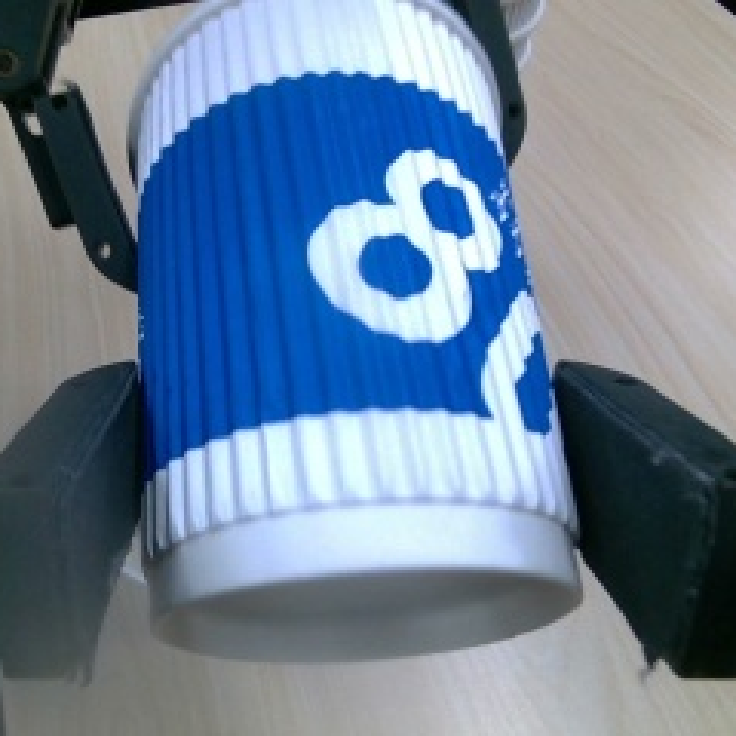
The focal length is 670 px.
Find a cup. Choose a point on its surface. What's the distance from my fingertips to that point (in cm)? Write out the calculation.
Where the fingertips would meet: at (336, 405), depth ≈ 11.2 cm
Cup: at (360, 519), depth ≈ 6.3 cm
Forward = object depth - fingertip depth = 6.3 - 11.2 = -4.9 cm
Right of the fingertips ≈ -0.2 cm
Down from the fingertips ≈ 0.8 cm
Total distance = √(forward² + right² + down²) = √((-4.9)² + (-0.2)² + 0.8²) = 5.0 cm
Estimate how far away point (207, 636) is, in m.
0.082
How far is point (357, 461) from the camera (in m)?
0.064
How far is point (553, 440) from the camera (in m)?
0.078
